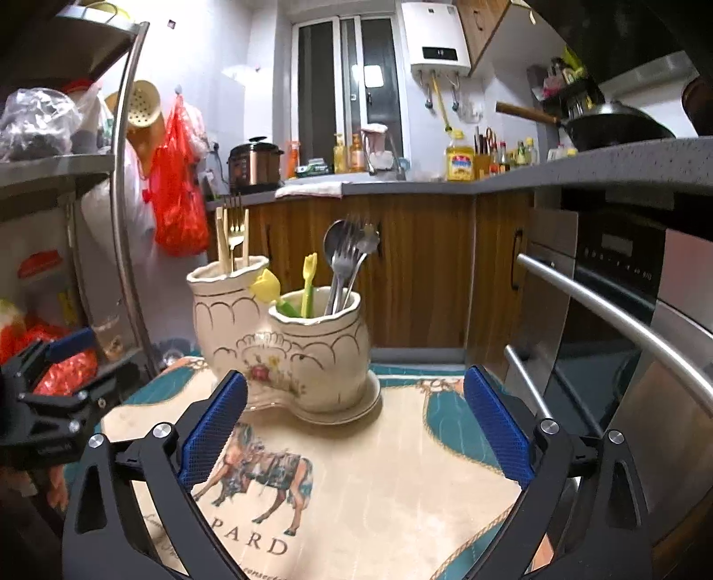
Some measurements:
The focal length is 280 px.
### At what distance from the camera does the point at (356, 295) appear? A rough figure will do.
25 centimetres

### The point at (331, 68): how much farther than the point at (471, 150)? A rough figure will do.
22 centimetres

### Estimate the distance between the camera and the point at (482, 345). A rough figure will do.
88 centimetres

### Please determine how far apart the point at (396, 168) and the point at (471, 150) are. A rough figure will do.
41 centimetres

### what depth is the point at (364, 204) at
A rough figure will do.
101 centimetres

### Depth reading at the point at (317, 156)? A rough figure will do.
161 centimetres

